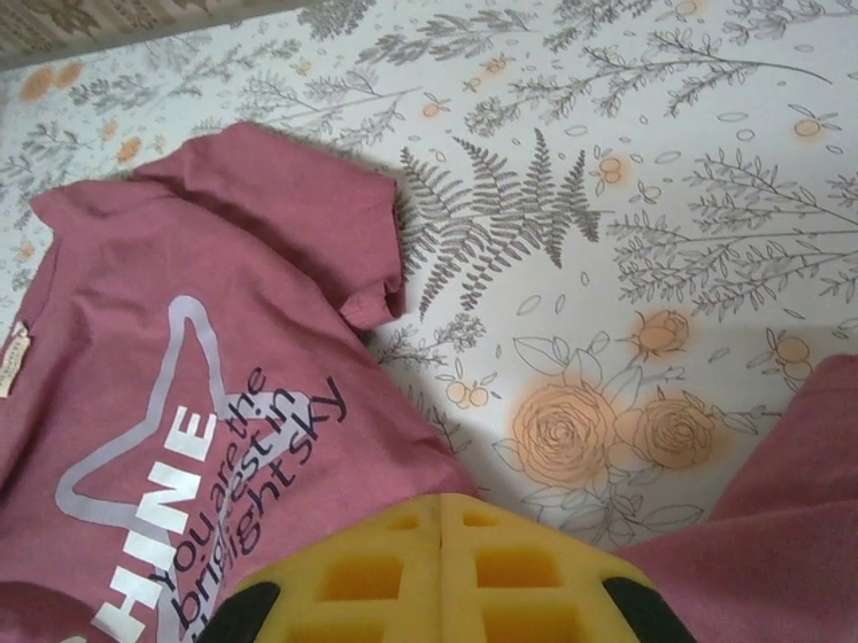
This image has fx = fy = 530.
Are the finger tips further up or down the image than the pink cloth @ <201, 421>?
Down
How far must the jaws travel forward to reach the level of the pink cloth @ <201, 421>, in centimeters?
15.5 centimeters
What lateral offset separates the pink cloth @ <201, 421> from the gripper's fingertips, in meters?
Left 0.120 meters
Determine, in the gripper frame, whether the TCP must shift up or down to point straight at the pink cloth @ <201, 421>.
Down
